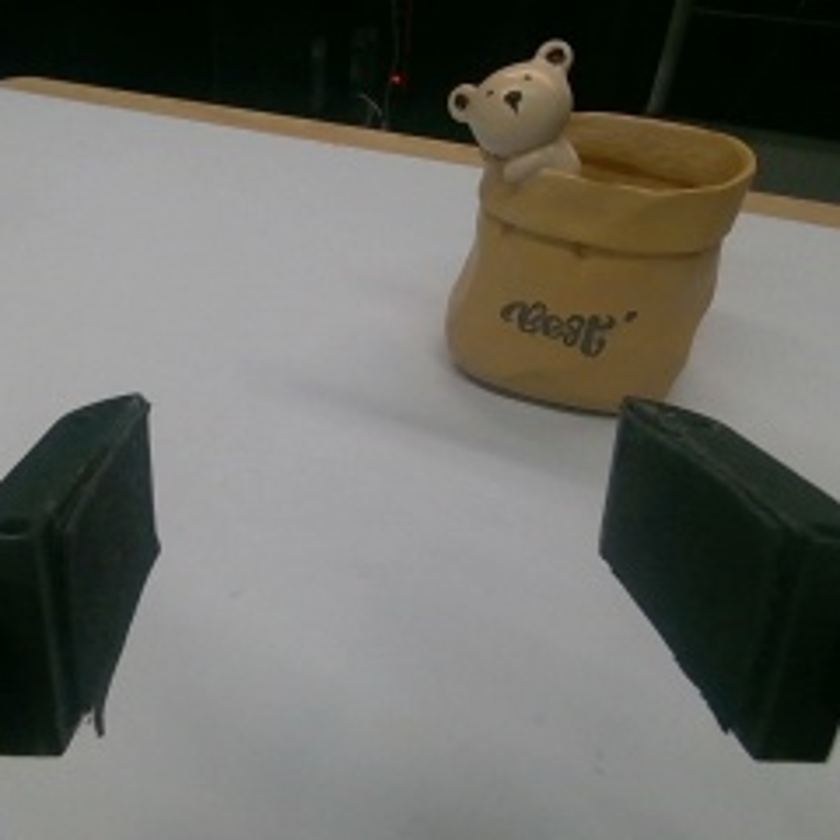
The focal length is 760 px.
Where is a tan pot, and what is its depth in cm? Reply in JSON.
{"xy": [579, 299], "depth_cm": 22.3}
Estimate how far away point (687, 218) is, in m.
0.206
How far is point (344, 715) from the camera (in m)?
0.167
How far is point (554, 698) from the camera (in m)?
0.169
